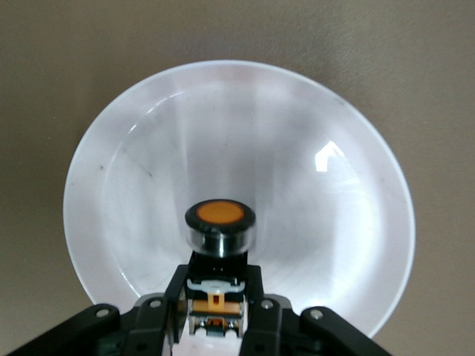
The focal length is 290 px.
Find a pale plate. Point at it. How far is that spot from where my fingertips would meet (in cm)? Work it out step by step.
Where the fingertips would meet: pixel (220, 283), depth ≈ 16.4 cm
Pale plate: pixel (253, 133), depth ≈ 14.7 cm
Forward = object depth - fingertip depth = 14.7 - 16.4 = -1.7 cm
Right of the fingertips ≈ 1.8 cm
Down from the fingertips ≈ -8.3 cm
Total distance = √(forward² + right² + down²) = √((-1.7)² + 1.8² + (-8.3)²) = 8.7 cm
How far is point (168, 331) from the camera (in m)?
0.106
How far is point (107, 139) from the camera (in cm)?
15.3
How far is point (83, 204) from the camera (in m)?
0.163
